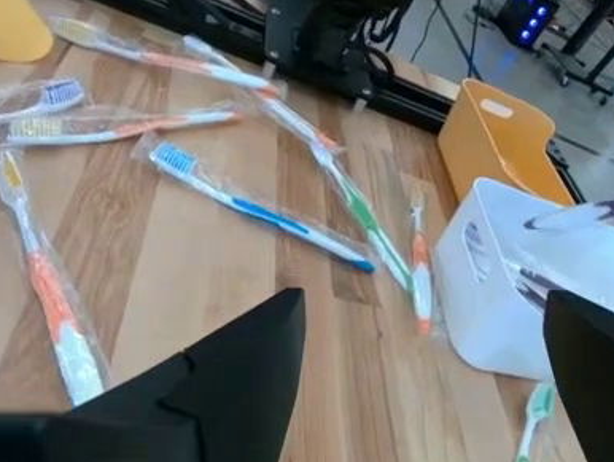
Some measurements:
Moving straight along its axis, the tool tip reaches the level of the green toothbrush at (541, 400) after 22cm.
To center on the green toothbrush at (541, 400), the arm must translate right.
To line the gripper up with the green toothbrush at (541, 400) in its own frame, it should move 11cm right and 21cm down.
